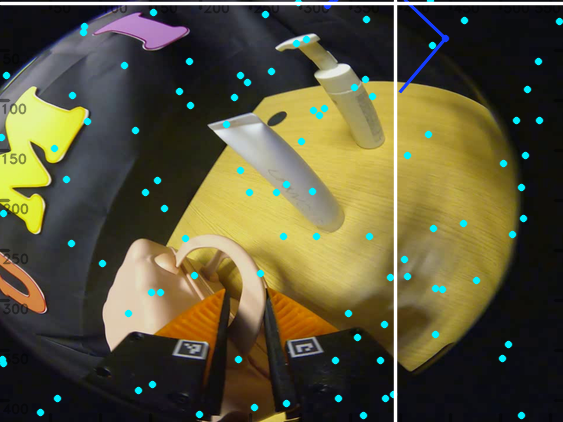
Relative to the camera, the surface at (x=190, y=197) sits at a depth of 378 millimeters.
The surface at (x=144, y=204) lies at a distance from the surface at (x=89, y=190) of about 130 millimeters.
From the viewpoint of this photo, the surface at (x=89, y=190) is 210 millimeters away.
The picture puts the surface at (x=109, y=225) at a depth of 257 millimeters.
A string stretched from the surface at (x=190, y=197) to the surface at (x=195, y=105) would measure 239 millimeters.
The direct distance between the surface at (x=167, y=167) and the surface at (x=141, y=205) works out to 104 millimeters.
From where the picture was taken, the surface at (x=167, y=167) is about 315 millimeters away.
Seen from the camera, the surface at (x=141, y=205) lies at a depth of 300 millimeters.
